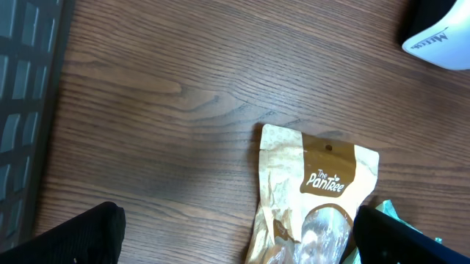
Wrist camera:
Suppose someone exchanges the positions of the tan Pantree pouch at (319, 171) and the white scanner at (436, 42); where would the tan Pantree pouch at (319, 171) sit relative to the white scanner at (436, 42) in the photo, left or right? right
If the photo were mistakenly rotated 180 degrees and then flipped top-to-bottom, which side of centre would the white scanner at (436, 42) be on, right or left? left
